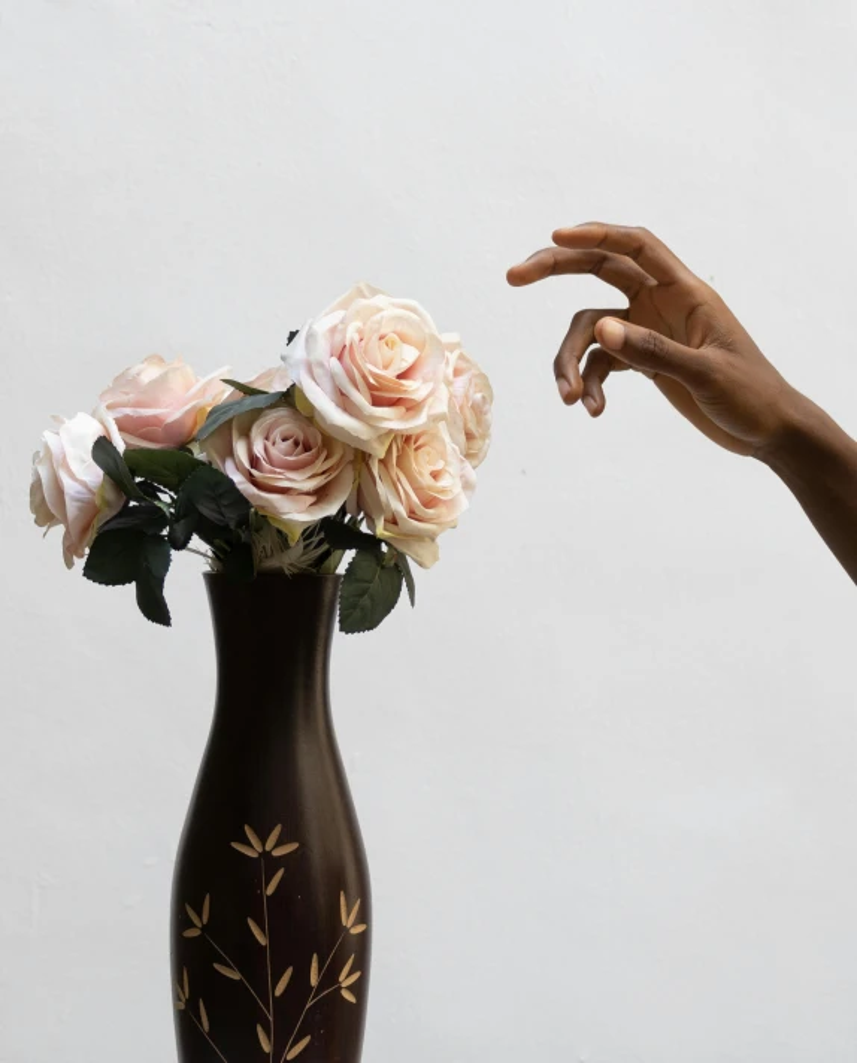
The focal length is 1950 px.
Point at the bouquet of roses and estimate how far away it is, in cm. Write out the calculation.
Position in the image: (276, 463)
Edge pixels: (35, 512), (487, 418)
Apparent span = √((487 - 35)² + (512 - 418)²) = 462 px
Real span ≈ 26.3 cm
Distance from the camera = focal length · real span / apparent span = 1950 · 26.3 / 462 = 111.0 cm
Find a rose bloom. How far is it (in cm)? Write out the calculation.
Position in the image: (371, 368)
Edge pixels: (323, 314), (421, 427)
Apparent span = √((421 - 323)² + (427 - 314)²) = 150 px
Real span ≈ 8.4 cm
Distance from the camera = focal length · real span / apparent span = 1950 · 8.4 / 150 = 109.2 cm
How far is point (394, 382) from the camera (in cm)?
107.6
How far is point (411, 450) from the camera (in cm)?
110.1
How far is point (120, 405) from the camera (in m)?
1.15
